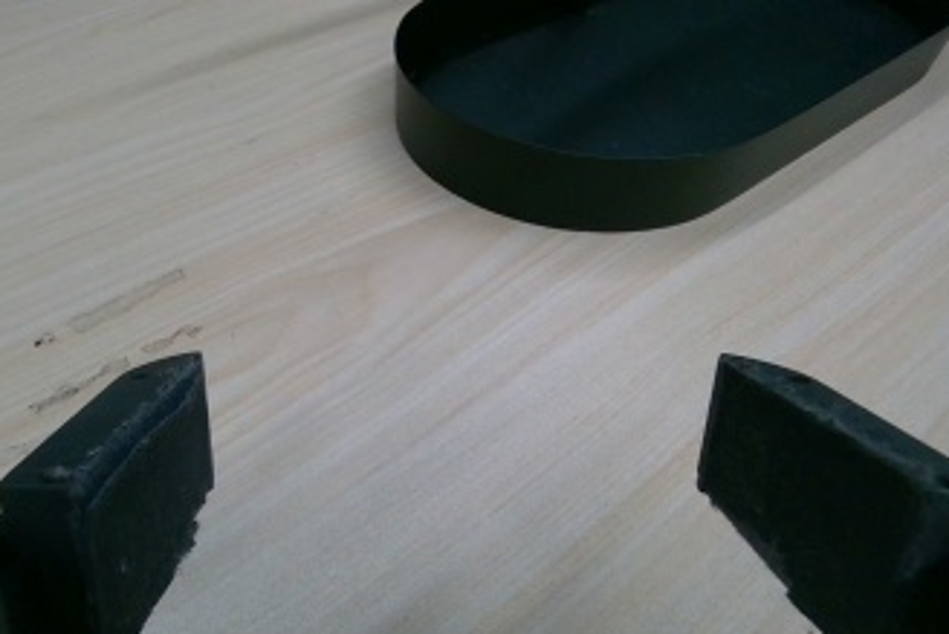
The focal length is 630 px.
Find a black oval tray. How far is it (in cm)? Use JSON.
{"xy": [600, 114], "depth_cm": 27.3}
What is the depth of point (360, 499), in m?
0.168
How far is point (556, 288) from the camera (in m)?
0.215
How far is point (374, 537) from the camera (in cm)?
16.2
